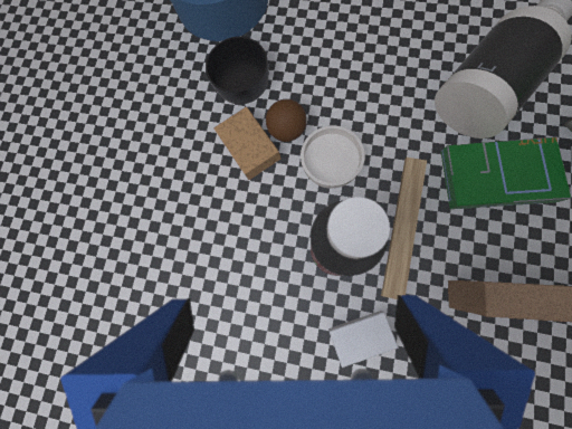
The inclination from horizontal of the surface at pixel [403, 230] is 0 deg.
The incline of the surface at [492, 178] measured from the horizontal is 0 deg.
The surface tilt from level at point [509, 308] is 0 deg.
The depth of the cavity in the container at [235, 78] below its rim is 0.8 inches.
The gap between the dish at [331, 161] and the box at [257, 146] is 0.8 inches.
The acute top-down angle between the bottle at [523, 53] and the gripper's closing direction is 48 deg.
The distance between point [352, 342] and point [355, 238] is 5.8 inches.
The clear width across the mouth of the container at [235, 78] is 2.3 inches.
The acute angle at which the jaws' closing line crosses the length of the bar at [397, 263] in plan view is 76 deg.
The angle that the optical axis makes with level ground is 78 deg.
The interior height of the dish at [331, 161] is 0.4 inches.
